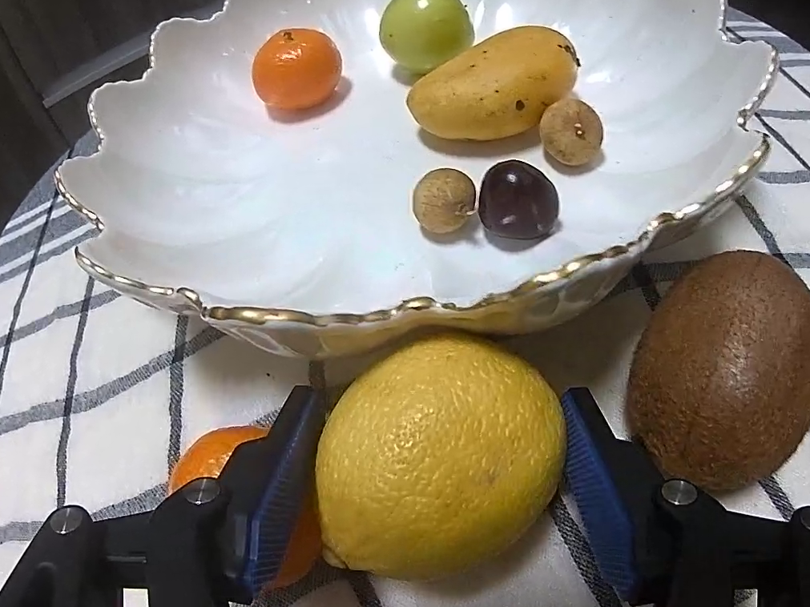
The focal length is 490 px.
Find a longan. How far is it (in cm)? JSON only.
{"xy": [572, 131], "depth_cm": 17.7}
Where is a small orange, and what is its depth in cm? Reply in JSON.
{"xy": [297, 69], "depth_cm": 22.0}
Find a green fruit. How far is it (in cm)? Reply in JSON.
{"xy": [425, 26], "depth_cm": 21.6}
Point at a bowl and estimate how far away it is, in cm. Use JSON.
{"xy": [205, 175], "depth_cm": 20.9}
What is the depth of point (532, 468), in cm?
9.4
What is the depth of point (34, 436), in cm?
14.9
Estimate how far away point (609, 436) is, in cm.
9.5
